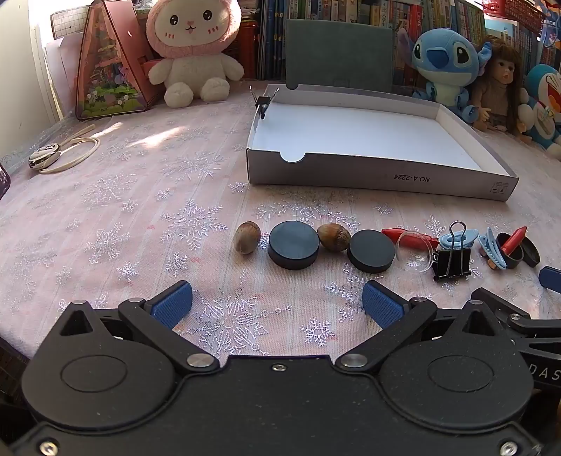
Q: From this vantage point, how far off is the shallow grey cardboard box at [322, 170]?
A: From the lens, the shallow grey cardboard box at [322, 170] is about 21.3 centimetres away.
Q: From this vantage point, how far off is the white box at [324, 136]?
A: From the lens, the white box at [324, 136] is about 29.7 centimetres away.
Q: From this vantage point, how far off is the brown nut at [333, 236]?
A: From the lens, the brown nut at [333, 236] is about 16.7 centimetres away.
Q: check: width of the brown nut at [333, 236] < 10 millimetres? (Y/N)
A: N
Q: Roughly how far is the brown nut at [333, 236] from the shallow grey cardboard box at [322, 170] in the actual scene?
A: Straight-line distance, the brown nut at [333, 236] to the shallow grey cardboard box at [322, 170]: 7.0 centimetres.
